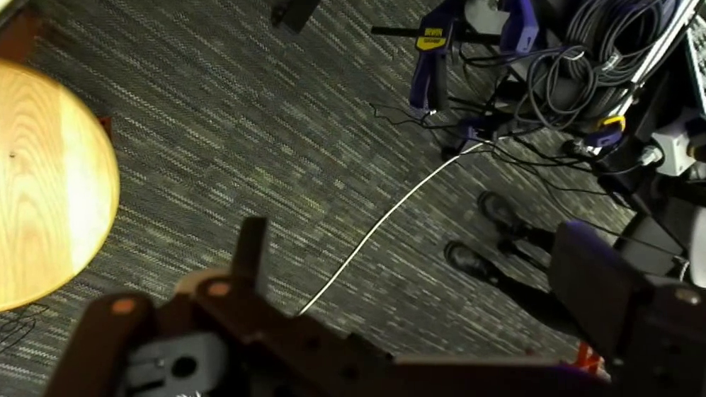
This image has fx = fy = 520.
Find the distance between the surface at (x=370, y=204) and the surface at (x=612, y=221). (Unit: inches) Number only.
52.1
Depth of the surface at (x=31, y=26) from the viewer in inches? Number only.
42.8
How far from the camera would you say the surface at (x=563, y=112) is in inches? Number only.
26.9
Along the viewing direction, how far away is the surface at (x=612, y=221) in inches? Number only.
97.6
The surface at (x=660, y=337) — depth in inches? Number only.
3.8
